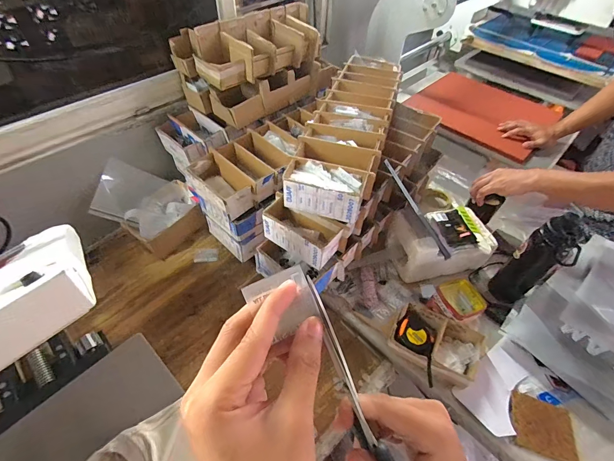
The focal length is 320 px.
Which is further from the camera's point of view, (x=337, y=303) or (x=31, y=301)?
(x=337, y=303)

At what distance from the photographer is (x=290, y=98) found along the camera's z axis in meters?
0.928

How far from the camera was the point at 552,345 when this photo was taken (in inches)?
27.72

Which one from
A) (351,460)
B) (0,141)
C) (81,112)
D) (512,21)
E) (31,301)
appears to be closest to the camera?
(351,460)

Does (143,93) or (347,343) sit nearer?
(347,343)

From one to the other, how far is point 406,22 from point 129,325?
1.297 m

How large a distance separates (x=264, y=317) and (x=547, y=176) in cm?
82.6

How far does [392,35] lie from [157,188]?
3.325ft

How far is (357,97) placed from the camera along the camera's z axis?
84.9 cm

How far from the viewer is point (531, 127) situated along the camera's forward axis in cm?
103.6

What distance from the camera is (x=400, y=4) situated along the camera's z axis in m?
1.132

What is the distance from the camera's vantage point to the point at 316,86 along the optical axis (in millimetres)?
983

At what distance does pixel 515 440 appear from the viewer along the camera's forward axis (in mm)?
620

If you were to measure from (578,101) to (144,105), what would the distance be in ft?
5.339

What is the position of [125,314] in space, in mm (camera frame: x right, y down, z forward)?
(-451, 208, 805)

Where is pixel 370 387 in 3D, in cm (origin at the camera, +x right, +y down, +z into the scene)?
(13.8, 34.0, 70.4)

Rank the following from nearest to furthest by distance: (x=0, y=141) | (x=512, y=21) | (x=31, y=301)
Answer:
(x=31, y=301) → (x=0, y=141) → (x=512, y=21)

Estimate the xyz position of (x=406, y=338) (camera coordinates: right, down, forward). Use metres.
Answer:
(0.215, 0.234, 0.700)

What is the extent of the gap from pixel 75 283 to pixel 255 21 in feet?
2.660

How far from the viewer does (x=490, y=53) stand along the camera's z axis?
1.437m

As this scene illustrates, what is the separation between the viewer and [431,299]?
0.779 meters

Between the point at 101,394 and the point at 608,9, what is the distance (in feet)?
6.195

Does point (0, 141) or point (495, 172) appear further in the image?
point (495, 172)
